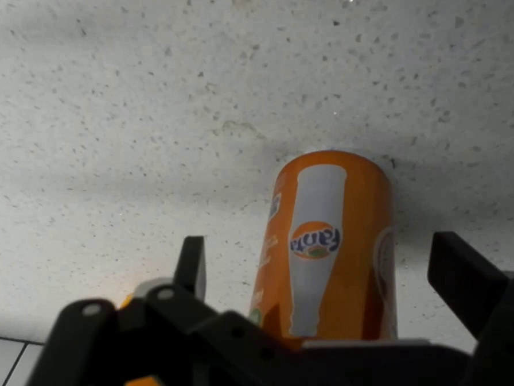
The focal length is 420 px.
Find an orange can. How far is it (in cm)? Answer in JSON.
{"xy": [324, 282], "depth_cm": 13.8}
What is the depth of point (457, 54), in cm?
14.2
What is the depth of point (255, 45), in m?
0.156
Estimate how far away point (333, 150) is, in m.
0.182
